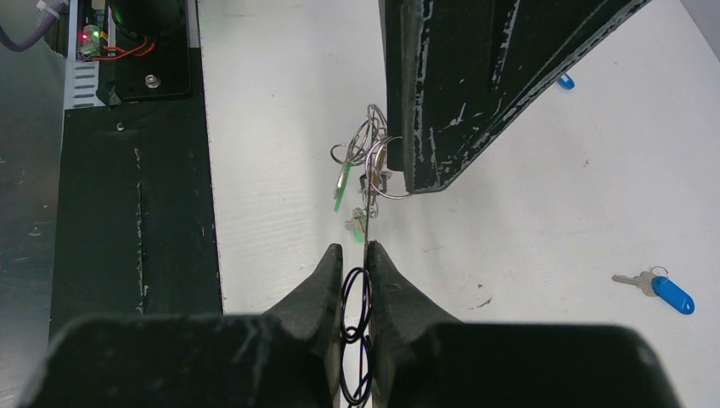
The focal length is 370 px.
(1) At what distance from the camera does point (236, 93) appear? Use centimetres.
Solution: About 38.2 centimetres.
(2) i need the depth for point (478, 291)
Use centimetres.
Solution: About 34.7 centimetres.
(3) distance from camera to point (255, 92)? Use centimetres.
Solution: About 38.6 centimetres.
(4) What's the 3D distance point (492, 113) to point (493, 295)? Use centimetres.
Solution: About 27.7 centimetres.
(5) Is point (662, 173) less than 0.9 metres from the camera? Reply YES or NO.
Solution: YES.
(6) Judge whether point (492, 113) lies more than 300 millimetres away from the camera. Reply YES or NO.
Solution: NO.
